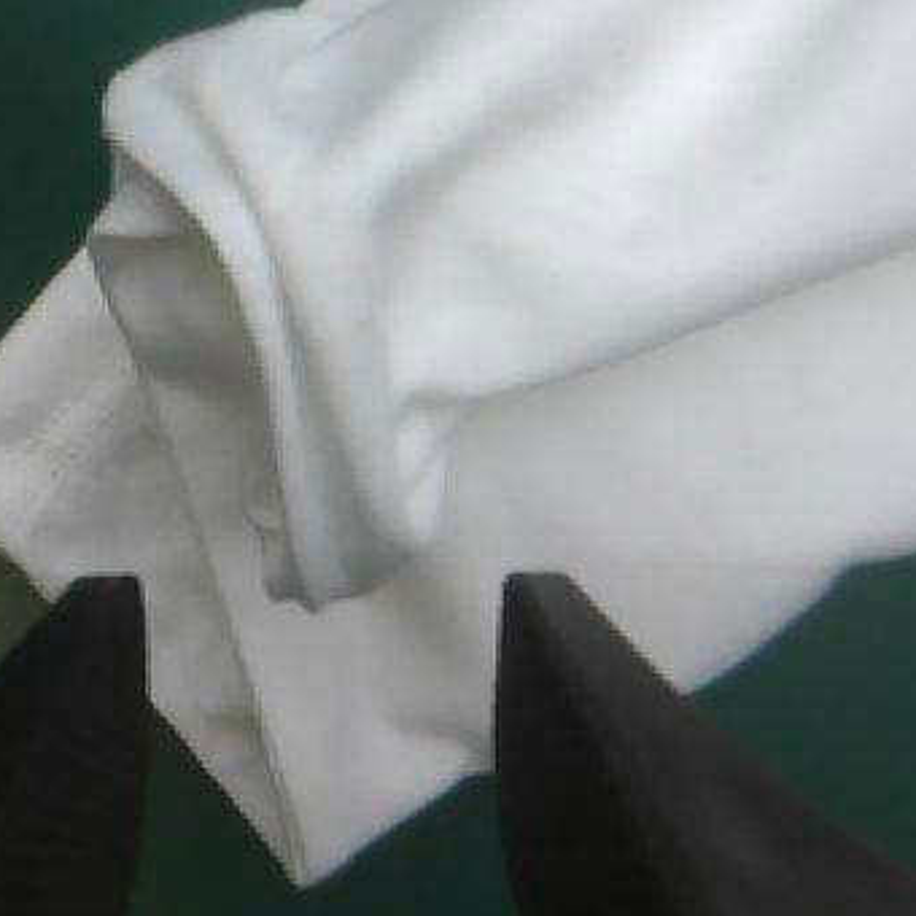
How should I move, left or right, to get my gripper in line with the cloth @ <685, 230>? Right.
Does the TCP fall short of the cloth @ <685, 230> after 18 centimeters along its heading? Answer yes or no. No.
